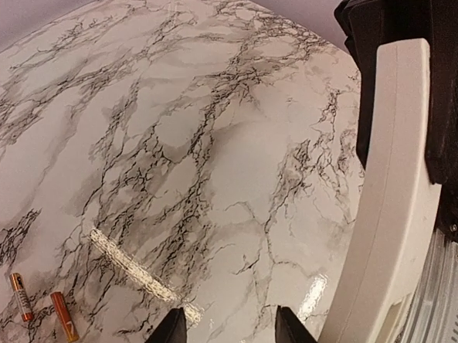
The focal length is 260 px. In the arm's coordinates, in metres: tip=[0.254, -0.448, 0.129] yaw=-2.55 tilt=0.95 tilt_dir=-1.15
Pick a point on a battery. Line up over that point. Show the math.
Battery: pixel (16, 280)
Where the gripper would land: (200, 319)
Offset right in the picture ≈ -0.164 m
Offset up in the picture ≈ 0.011 m
Picture right, in the arm's axes = (cos(yaw), sin(yaw)) = (cos(-2.55), sin(-2.55)) = (-0.830, -0.558)
Picture up, in the arm's axes = (-sin(yaw), cos(yaw)) = (0.558, -0.830)
Move = offset right × picture right + offset up × picture up = -0.164 × (-0.830, -0.558) + 0.011 × (0.558, -0.830) = (0.142, 0.082) m
Goal = tip + move = (0.254, -0.448) + (0.142, 0.082) = (0.396, -0.366) m
Length of the move = √(0.142² + 0.082²) = 0.164 m
Lined up before the move (within 0.02 m)? 0.164 ≥ 0.02, so no
